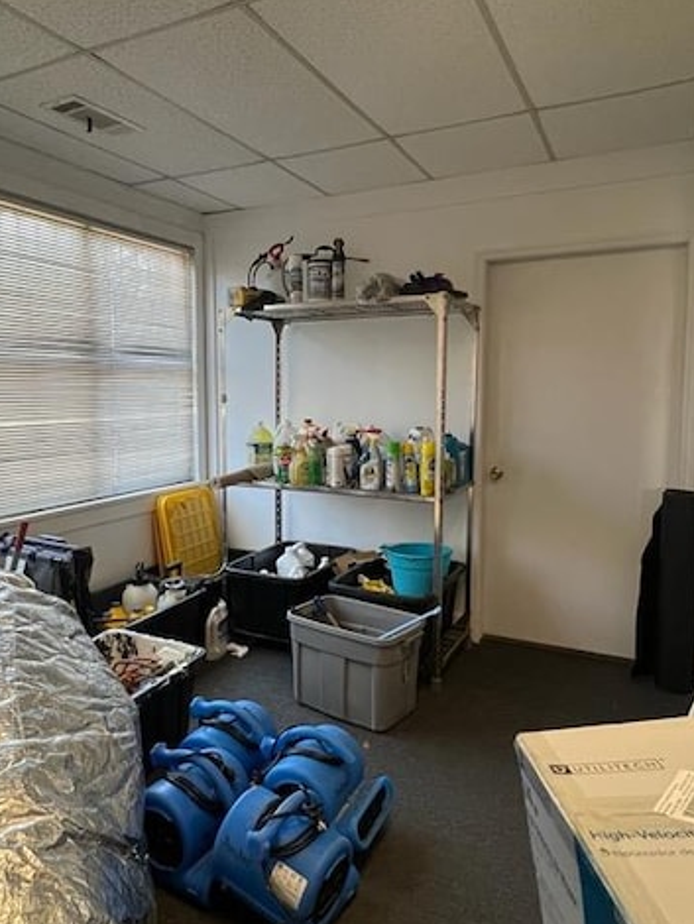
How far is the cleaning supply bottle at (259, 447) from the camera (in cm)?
388.5
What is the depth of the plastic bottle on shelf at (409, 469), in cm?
331.8
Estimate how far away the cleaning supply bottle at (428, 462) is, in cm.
321.5
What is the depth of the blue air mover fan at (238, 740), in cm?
221.9
